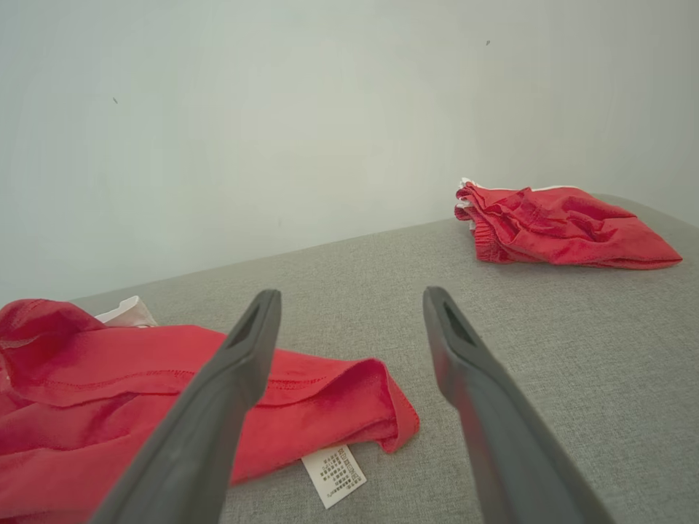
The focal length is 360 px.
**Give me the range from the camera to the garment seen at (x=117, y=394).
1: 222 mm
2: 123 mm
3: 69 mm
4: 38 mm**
1

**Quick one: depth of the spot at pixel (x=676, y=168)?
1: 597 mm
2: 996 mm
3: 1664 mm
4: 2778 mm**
1

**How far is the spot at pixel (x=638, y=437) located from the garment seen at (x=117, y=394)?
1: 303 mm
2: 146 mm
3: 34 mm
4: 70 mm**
1

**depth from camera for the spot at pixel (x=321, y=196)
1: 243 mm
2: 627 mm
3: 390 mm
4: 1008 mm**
2

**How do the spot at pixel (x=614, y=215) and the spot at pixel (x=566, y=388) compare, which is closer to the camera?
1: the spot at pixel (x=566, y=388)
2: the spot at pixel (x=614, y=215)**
1

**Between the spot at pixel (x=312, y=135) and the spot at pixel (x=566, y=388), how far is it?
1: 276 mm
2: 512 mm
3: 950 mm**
2

